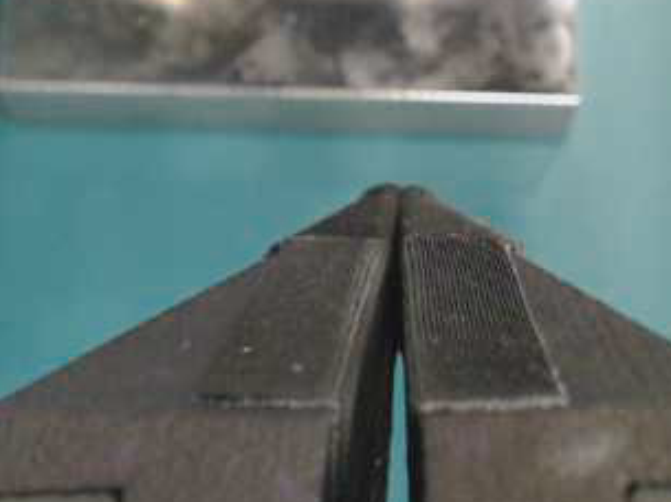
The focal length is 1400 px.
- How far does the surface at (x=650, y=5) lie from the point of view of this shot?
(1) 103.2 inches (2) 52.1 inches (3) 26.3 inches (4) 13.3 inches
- 4
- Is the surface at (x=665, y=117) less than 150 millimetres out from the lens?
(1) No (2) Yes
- 1
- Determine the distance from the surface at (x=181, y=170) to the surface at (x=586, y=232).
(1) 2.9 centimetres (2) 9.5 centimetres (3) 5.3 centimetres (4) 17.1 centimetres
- 2
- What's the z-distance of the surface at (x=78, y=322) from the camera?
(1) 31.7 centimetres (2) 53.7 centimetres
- 1
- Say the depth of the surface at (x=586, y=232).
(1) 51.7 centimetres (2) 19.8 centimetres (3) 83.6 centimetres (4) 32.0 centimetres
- 4
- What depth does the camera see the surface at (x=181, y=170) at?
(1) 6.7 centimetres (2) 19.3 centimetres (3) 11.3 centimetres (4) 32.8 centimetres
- 4
